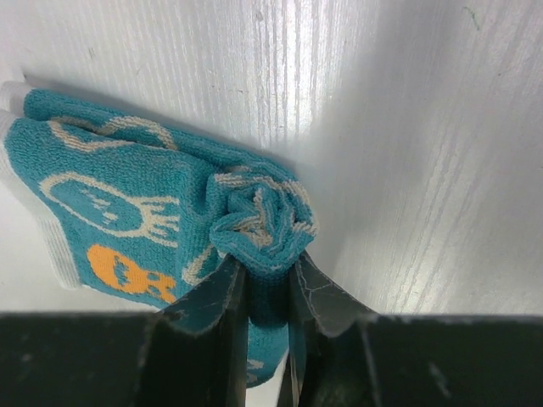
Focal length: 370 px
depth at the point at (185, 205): 15 centimeters
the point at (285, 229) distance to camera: 13 centimeters
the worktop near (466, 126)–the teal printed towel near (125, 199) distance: 13 centimeters
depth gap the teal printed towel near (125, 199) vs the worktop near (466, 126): 4 centimeters
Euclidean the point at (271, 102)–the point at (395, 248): 8 centimeters
